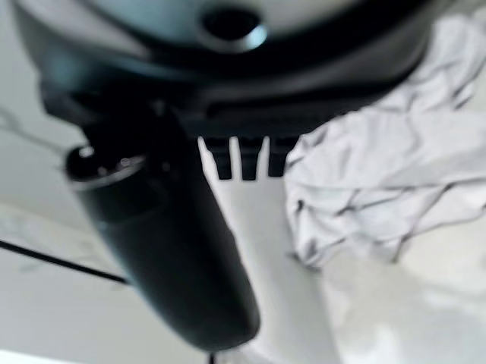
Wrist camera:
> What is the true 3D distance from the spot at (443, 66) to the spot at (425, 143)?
13.2 cm.
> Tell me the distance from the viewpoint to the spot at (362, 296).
32.2 cm.
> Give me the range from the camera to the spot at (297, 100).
5.6 cm.
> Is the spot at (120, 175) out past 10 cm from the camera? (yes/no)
No.
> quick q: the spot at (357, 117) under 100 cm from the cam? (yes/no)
Yes.
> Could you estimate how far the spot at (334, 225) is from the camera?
37.5 cm.
